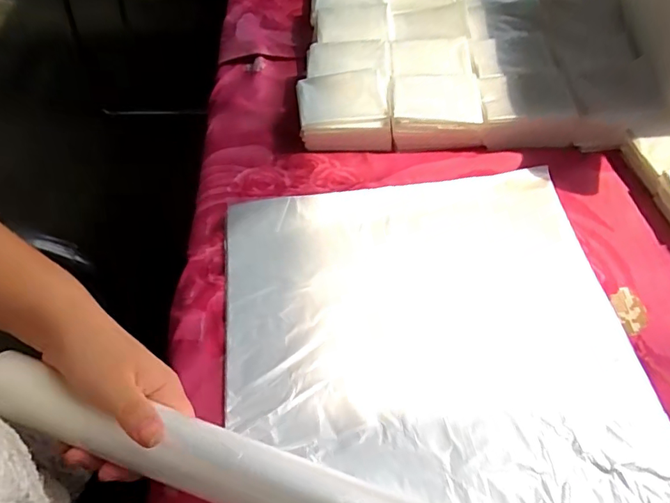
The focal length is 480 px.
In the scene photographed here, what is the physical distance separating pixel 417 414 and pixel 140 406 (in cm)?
18.3

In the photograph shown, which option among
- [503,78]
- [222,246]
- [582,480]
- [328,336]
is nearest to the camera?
[582,480]

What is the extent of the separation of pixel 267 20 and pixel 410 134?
29.0cm

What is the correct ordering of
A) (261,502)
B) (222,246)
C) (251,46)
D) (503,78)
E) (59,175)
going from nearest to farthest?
(261,502), (222,246), (503,78), (251,46), (59,175)

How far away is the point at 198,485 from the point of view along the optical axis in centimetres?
28.2

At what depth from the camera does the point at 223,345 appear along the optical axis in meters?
0.375

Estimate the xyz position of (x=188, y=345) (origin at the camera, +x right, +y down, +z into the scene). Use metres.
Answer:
(-0.117, 0.075, 0.384)

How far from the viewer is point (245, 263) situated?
1.356 ft

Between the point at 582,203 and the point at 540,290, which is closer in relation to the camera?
the point at 540,290

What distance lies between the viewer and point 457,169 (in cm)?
46.0

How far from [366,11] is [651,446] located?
0.475m

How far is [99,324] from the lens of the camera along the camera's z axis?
31.4cm

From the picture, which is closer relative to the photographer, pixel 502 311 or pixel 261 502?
pixel 261 502

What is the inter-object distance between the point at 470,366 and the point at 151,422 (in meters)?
0.221

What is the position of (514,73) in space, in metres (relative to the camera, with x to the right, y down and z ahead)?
(0.177, -0.176, 0.474)

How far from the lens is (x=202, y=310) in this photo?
0.399 metres

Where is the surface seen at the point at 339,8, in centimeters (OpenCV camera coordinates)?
(0.5, -26.6, 52.7)

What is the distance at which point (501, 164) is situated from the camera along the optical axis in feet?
1.518

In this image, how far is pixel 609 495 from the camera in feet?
1.014

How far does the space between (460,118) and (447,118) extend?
0.013 m

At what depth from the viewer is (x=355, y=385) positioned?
0.354 meters

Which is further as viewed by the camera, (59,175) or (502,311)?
(59,175)

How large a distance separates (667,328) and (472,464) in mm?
193
